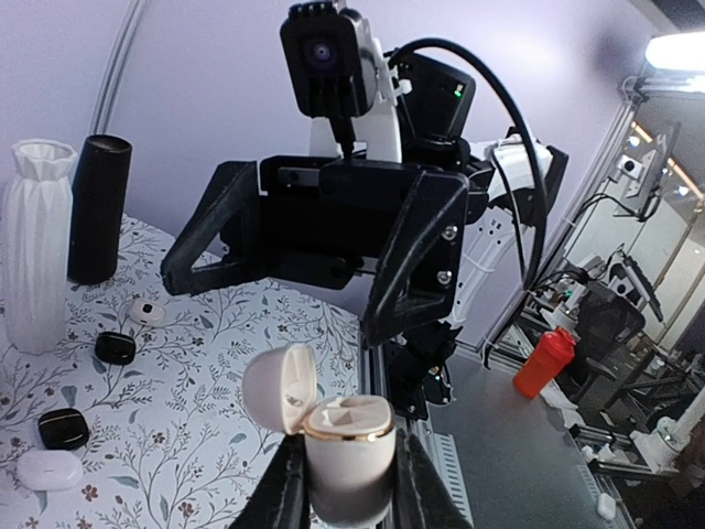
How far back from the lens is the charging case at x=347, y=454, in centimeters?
It's 7.2 cm away.

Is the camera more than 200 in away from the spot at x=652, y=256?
No

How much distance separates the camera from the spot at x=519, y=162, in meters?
Roughly 0.377 m from the viewpoint.

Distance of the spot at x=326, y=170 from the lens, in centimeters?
That's 17.7 cm.

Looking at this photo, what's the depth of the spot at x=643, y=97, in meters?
The camera is 0.565 m from the spot at x=643, y=97.

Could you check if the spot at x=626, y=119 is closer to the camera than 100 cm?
Yes

